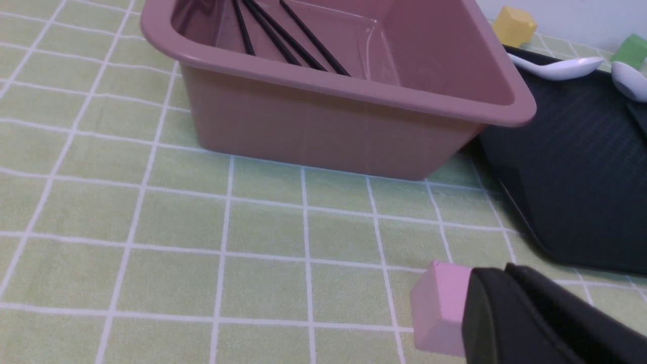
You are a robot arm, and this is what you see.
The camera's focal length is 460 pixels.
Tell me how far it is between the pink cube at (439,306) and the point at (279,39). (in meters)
0.291

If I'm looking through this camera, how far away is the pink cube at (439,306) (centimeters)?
22.7

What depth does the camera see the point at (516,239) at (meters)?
0.321

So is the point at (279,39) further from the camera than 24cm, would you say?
Yep

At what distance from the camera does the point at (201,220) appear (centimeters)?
26.1

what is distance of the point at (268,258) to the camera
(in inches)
10.1

